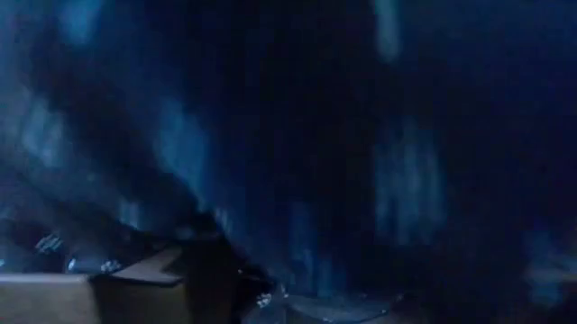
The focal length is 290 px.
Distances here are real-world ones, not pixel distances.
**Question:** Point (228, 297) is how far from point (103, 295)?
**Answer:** 0.050 m

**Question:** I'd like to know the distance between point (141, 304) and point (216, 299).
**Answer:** 0.033 m

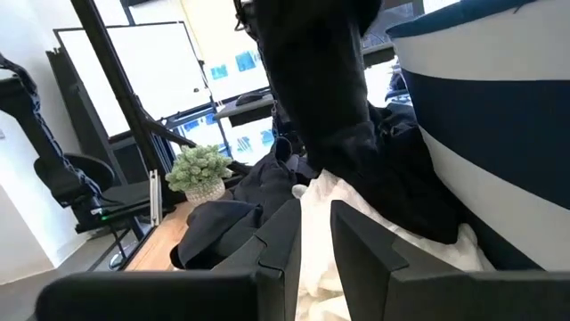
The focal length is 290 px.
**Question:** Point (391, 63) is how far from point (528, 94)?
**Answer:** 1.126 m

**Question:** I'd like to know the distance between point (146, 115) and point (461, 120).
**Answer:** 0.728 m

